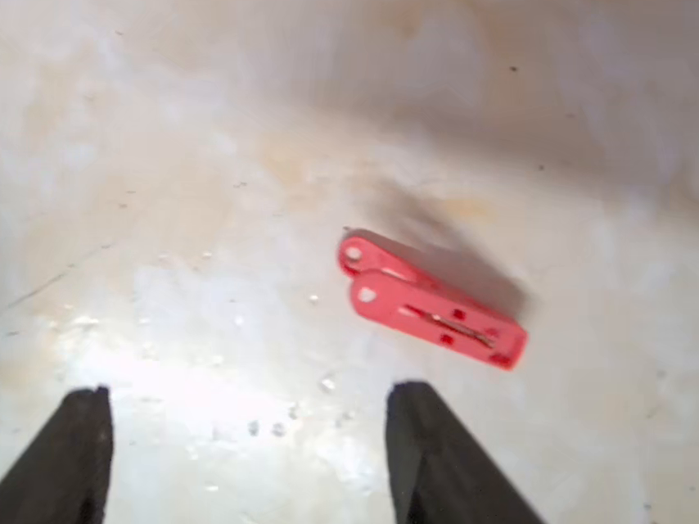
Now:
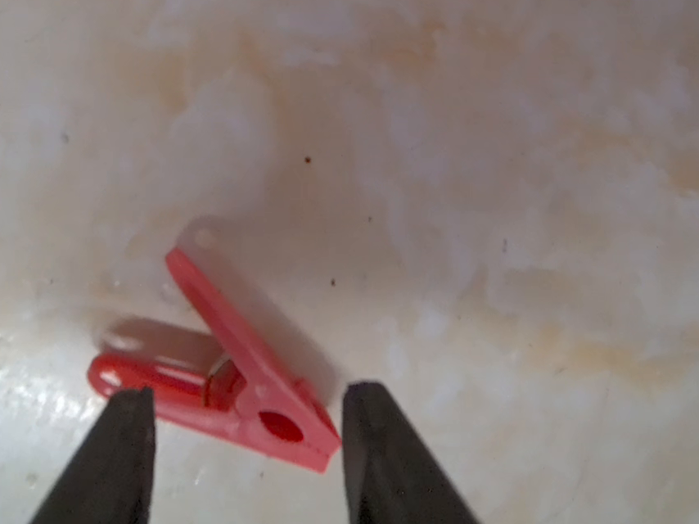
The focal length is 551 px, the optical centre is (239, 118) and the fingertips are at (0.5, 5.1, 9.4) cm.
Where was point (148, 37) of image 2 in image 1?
out of view
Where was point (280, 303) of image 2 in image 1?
[495, 184]
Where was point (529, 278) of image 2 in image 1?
out of view
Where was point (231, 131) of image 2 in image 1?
[451, 49]
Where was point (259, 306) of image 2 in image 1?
[478, 185]
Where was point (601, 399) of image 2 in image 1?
out of view
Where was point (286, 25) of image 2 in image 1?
out of view
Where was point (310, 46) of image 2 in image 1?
out of view
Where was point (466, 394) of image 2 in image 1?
[680, 277]
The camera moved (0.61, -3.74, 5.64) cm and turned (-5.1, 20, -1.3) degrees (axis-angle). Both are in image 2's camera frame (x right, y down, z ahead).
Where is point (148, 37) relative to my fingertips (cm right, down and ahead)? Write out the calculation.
Match in image 1: out of view, so can't triangulate
Estimated depth: about 11.6 cm
Right of the camera = (x - centre x) * depth / focal length = (148 - 239) * 11.6 / 551 = -1.9 cm
Down from the camera = (y - centre y) * depth / focal length = (37 - 118) * 11.6 / 551 = -1.7 cm
Offset = (right, down, depth) - fingertips = (-1.9, -1.7, 11.6) - (0.5, 5.1, 9.4) = (-2.4, -6.8, 2.2) cm
Would closing now pinch that exact spot? no
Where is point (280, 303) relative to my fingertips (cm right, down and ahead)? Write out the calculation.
Match in image 1: (495, 184)
Lens distortion: small
With the camera's turn undone = (495, 184) rotated by (5.1, -20, 1.3) degrees = (285, 134)
Shift in y = 134 - 303 = -169 px
Pixels from centre = 134 - 118 = 16 px
Depth = (focal length * move down - pixels from centre * move ahead) / shift = (551 * (-3.74) - 16 * 5.64) / (-169) = (-2060.74 - 90.24) / (-169) = -2150.98 / (-169) = 12.7 cm
Right of the camera: about 0.9 cm
Down from the camera: about 4.0 cm
Offset = (right, down, depth) - fingertips = (0.9, 4.0, 12.7) - (0.5, 5.1, 9.4) = (0.4, -1.1, 3.3) cm
Would closing now pinch that exact spot? no
